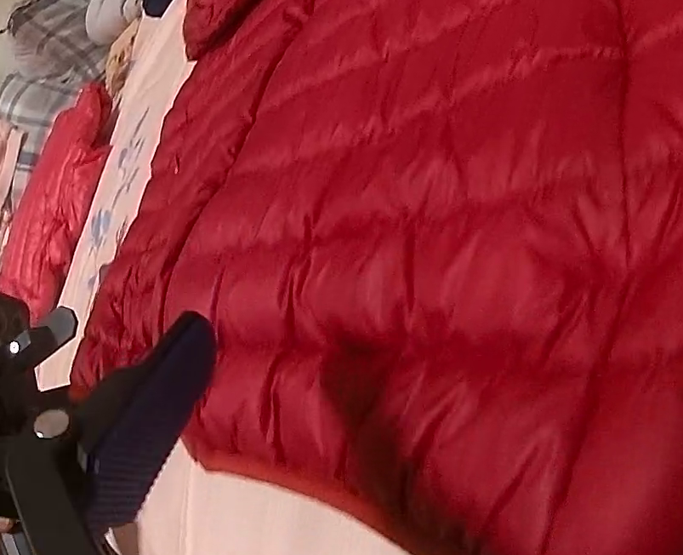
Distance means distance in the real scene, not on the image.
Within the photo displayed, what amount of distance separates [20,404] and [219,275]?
0.24 metres

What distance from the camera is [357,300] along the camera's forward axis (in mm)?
135

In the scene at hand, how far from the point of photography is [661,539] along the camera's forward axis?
0.07 meters

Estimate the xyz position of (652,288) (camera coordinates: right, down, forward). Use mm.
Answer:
(54, 4, 81)

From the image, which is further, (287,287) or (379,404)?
(287,287)

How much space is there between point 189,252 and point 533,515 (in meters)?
0.16

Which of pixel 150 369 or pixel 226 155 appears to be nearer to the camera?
pixel 150 369

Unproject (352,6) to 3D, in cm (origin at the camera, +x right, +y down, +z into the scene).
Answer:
(0.2, -11.7, 20.6)

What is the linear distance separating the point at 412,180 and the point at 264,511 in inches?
6.01

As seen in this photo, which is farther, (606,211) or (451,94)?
(451,94)

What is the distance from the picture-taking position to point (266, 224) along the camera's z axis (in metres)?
0.18

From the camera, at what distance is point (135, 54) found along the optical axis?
0.93m

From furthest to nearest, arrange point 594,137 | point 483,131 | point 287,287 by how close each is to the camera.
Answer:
point 287,287, point 483,131, point 594,137

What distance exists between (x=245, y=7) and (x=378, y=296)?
0.30 m

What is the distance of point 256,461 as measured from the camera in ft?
0.57

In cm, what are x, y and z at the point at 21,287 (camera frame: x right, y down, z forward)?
(-56.5, 4.8, 80.2)

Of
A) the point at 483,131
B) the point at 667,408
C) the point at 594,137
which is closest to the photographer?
the point at 667,408

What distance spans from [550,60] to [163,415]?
0.394 ft

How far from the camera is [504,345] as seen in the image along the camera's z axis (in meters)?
0.10

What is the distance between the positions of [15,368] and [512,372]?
0.886 feet

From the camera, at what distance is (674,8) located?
9.3 centimetres

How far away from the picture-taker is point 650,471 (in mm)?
71

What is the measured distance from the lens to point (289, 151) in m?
0.19
